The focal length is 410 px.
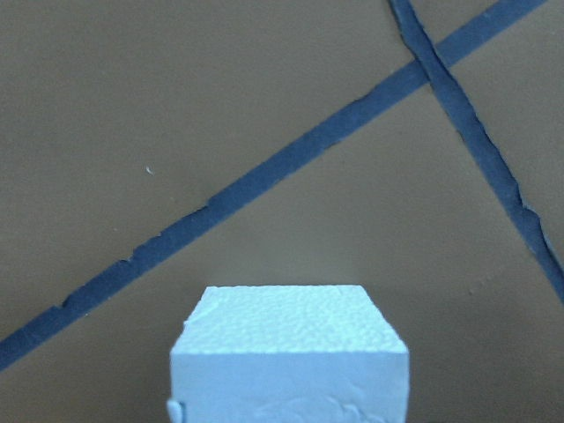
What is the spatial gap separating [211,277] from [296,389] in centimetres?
6.6

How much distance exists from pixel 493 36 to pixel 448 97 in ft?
0.088

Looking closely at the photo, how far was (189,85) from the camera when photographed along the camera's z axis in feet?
0.486

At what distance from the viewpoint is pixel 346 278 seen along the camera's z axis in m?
0.158

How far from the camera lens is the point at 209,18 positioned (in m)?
0.146

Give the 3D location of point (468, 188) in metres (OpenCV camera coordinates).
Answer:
(0.070, -0.010, 0.155)

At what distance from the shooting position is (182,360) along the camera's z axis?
0.100m

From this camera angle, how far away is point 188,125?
0.491 ft

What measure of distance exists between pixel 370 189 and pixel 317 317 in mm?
56

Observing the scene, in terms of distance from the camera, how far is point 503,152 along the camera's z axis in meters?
0.154

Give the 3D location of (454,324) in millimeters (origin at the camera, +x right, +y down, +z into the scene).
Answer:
(68, 44, 161)

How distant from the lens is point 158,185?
5.98 inches

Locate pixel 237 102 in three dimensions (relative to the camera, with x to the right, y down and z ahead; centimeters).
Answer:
(-1.6, -4.1, 14.9)

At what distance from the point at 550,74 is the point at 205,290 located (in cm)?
15.1

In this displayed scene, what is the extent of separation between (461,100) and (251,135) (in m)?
0.078

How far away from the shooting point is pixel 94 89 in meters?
0.147

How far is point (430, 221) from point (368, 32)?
73mm

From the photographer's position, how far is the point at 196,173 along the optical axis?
0.152 m
